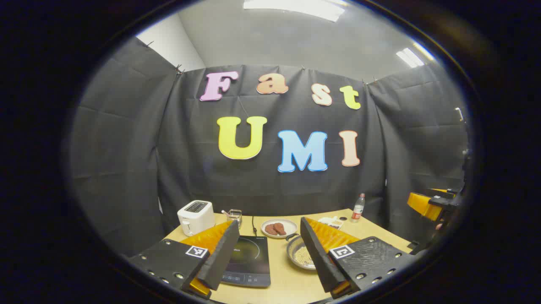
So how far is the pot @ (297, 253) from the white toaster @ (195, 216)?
about 0.502 metres
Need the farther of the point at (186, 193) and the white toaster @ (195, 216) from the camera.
the point at (186, 193)
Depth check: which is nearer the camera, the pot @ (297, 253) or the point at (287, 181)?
the pot @ (297, 253)
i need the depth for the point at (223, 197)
about 0.882 metres
